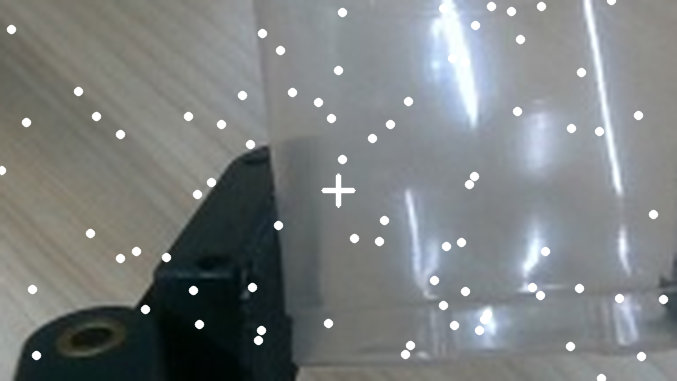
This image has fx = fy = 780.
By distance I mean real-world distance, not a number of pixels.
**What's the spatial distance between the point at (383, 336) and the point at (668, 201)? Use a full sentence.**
The straight-line distance between the point at (383, 336) and the point at (668, 201) is 3.2 cm.

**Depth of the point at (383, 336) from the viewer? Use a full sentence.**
The distance between the lens and the point at (383, 336) is 7.8 cm.

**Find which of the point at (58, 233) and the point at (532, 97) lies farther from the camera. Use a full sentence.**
Seen from the camera, of the point at (58, 233) and the point at (532, 97) the further one is the point at (58, 233).

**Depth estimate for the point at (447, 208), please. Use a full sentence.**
The point at (447, 208) appears at a camera distance of 7.6 cm.

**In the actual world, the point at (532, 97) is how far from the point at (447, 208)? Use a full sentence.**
The distance of the point at (532, 97) from the point at (447, 208) is about 1.4 cm.

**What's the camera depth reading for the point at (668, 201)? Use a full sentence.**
The distance between the lens and the point at (668, 201) is 7.5 cm.

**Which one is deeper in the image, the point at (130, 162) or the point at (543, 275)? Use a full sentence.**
Of the point at (543, 275) and the point at (130, 162), the camera is farther from the point at (130, 162).

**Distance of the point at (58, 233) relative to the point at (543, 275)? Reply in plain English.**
Straight-line distance, the point at (543, 275) to the point at (58, 233): 16.8 cm.

